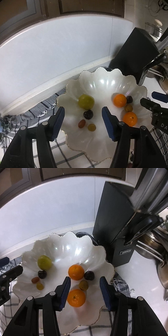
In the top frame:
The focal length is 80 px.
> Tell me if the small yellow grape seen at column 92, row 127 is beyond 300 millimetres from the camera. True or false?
false
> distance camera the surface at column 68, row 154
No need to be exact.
16 centimetres, roughly.
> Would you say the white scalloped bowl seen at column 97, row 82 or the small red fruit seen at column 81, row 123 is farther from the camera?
The white scalloped bowl is farther.
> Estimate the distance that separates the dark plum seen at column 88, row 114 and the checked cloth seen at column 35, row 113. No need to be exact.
About 19 centimetres apart.
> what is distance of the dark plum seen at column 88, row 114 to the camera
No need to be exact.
Somewhere near 21 centimetres.
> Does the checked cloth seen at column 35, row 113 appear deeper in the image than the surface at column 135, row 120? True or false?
true
